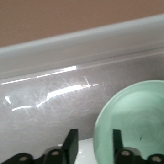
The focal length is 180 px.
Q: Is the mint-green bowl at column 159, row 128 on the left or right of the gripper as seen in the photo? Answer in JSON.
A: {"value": "right"}
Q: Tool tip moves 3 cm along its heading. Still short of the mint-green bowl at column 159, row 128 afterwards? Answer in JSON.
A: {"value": true}
